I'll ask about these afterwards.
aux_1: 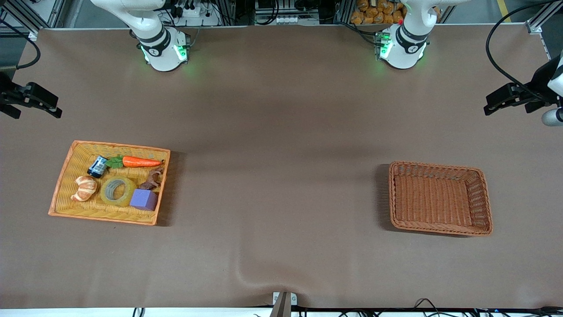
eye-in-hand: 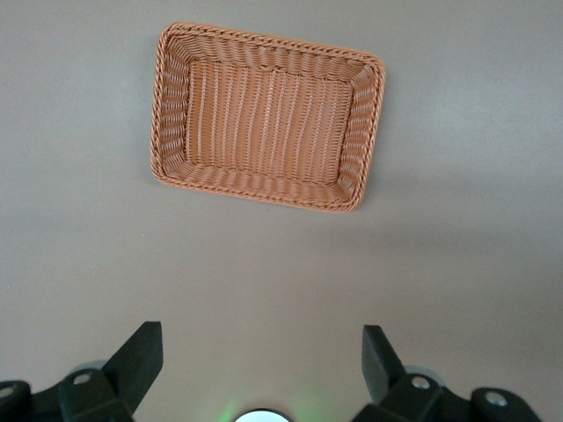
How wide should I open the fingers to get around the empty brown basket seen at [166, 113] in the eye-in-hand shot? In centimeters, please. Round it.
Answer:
24 cm.
